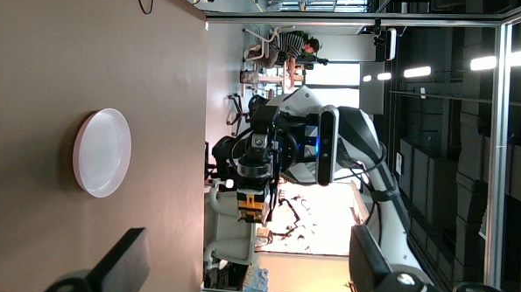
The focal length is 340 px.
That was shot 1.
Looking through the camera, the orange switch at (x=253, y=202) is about 493 mm away.
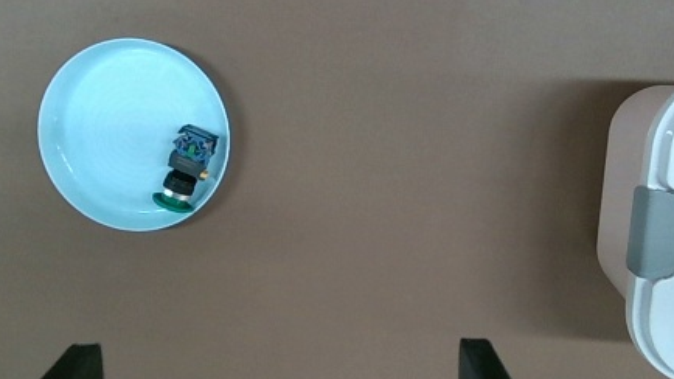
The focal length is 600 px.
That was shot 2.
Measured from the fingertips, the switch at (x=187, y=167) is 412 mm away.
